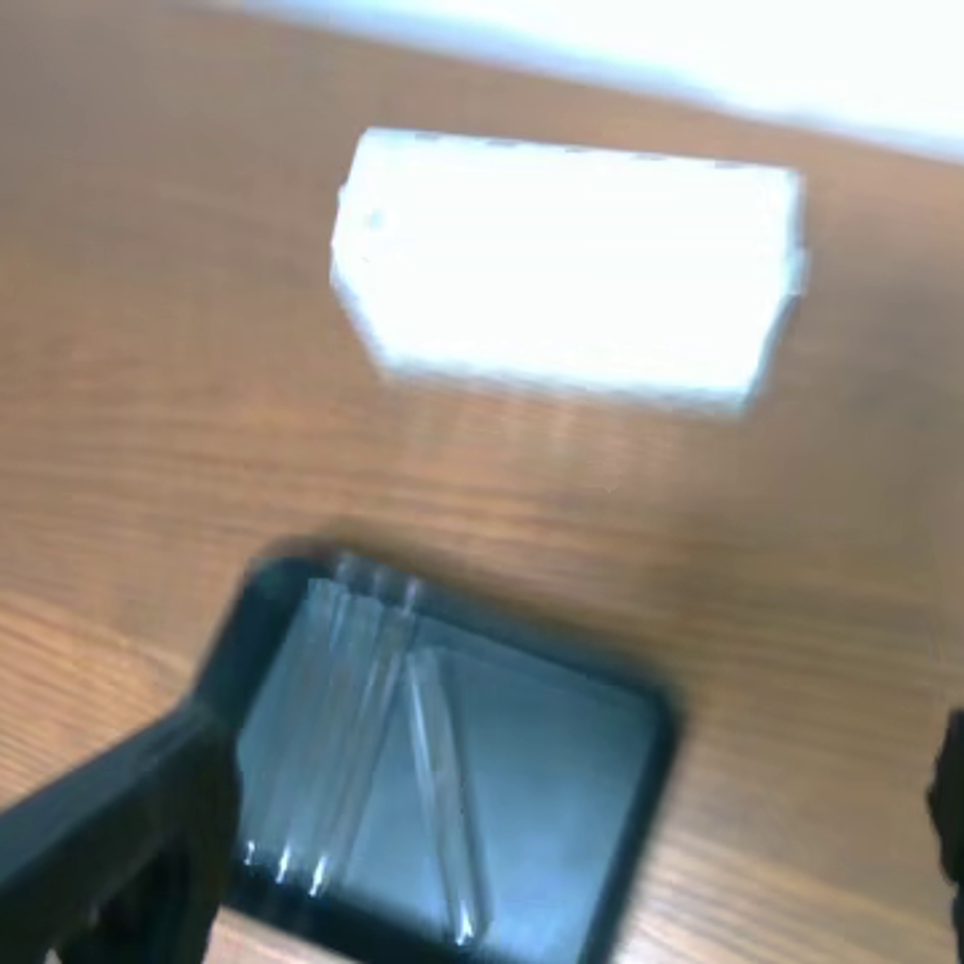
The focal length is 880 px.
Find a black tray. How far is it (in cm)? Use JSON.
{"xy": [464, 866], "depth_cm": 34.9}
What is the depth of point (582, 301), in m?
0.36
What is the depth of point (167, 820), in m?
0.08
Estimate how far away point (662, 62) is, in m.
0.48
